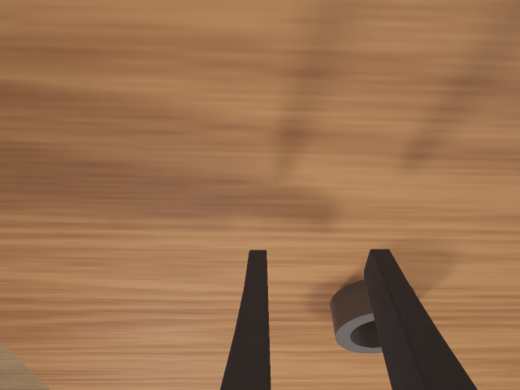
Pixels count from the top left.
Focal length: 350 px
Tell me the sideways distance I'd have to cover to line up with the roll of tape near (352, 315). Use millimetres.
Answer:
23 mm right.
If the hand keeps moving straight where it points, how far until the fingertips are level with the roll of tape, in millimetres?
Answer:
5 mm along the approach axis.
Please say whether point (145, 256) lies to the right of the robot's hand.
Answer:
No
Camera-to-point (145, 256) range, in millimetres?
Answer:
The camera is 170 mm from point (145, 256).
Along the line the hand is pointing, how far ahead of the fingertips does point (365, 355) lie, in millimetres?
Answer:
Roughly 27 mm ahead of the tips.
Side offset from my fingertips to point (365, 355), in millimetres?
Answer:
Just about 52 mm right.
